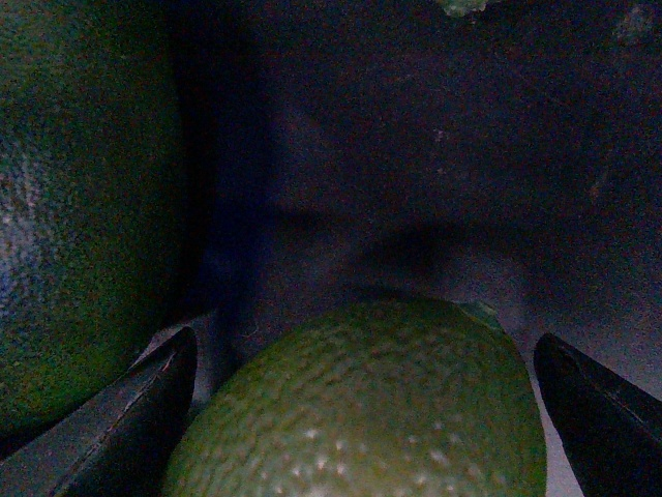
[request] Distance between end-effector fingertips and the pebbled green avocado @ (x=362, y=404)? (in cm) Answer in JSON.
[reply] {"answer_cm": 4.1}
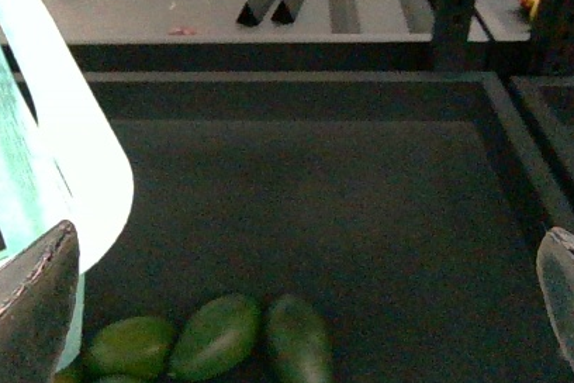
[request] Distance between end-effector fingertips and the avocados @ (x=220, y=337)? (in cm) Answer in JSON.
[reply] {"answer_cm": 41.1}
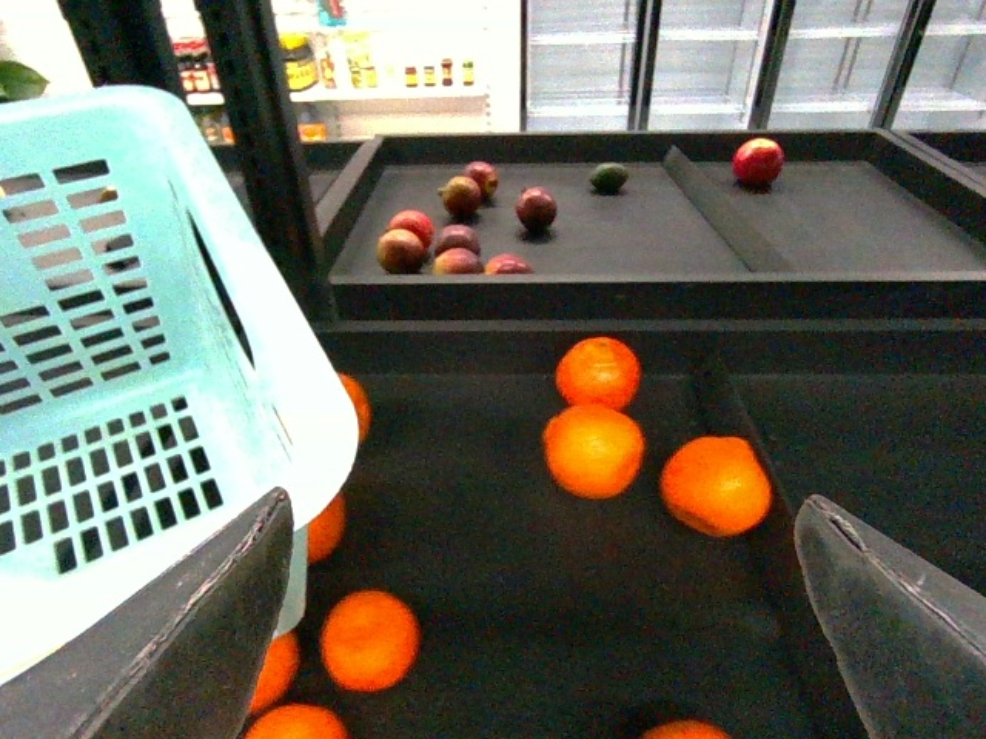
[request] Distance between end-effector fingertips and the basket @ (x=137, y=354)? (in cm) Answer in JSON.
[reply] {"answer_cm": 40.4}
